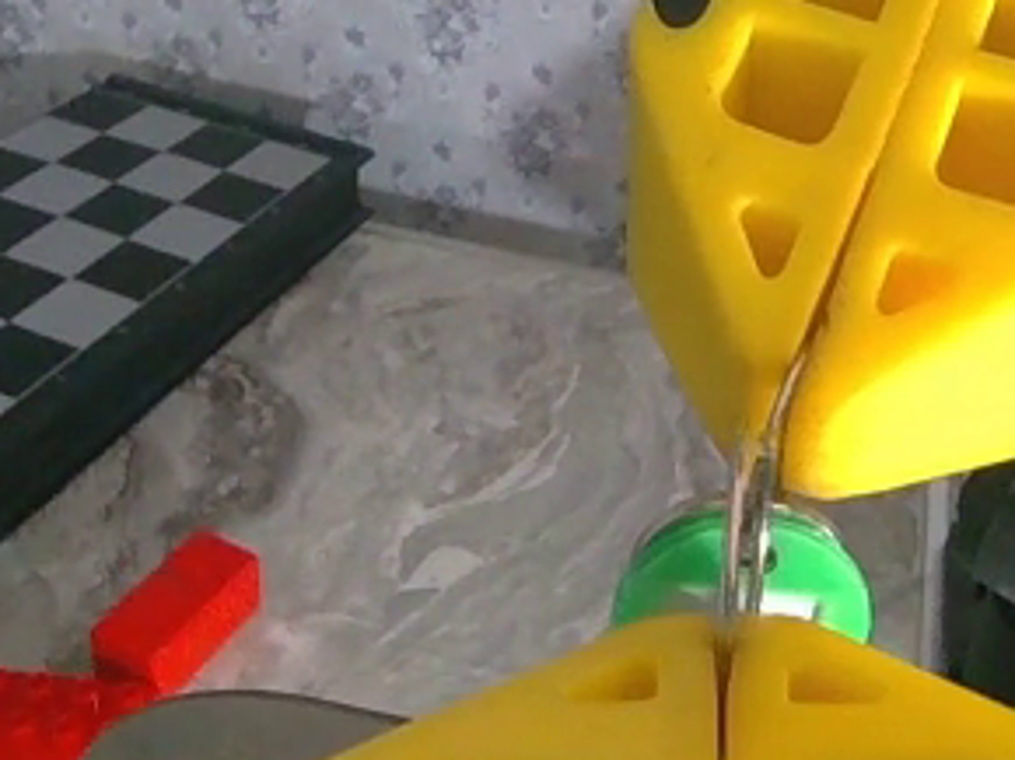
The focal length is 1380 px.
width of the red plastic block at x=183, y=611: 3.5 cm
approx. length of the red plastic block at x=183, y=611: 6.2 cm
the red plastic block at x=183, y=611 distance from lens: 50.2 cm
